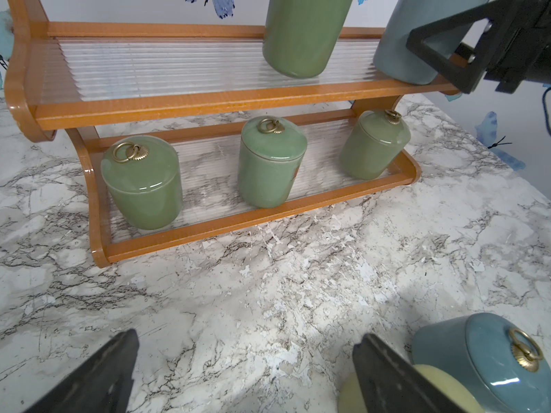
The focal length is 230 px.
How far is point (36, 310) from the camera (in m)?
0.238
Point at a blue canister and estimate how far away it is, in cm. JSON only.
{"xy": [478, 347], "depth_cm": 20.4}
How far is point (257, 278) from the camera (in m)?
0.288
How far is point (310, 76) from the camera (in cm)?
24.9
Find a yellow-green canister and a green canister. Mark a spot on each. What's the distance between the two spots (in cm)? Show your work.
Yellow-green canister: pixel (379, 138), depth ≈ 32.2 cm
Green canister: pixel (141, 171), depth ≈ 22.5 cm
Gap across the image ≈ 29.4 cm
Depth gap = 32.2 - 22.5 = 9.7 cm
Distance = √(gap across the image² + depth gap²) = √(29.4² + 9.7²) = 31.0 cm
